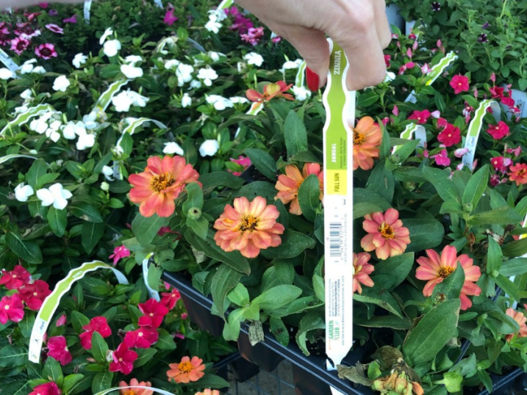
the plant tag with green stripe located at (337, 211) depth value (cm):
45.0
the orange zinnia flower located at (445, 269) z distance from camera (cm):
50.3
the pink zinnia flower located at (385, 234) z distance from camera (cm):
50.2
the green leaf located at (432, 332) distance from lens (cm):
48.2
